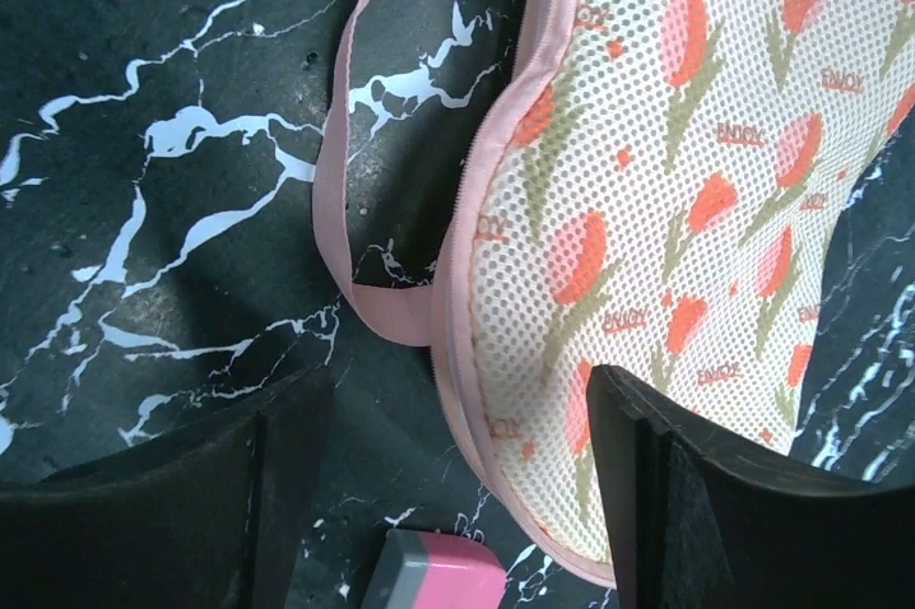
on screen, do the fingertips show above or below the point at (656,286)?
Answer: below
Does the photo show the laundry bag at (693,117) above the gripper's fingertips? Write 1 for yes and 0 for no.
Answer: 1
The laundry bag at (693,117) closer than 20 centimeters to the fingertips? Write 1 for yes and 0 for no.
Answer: 1
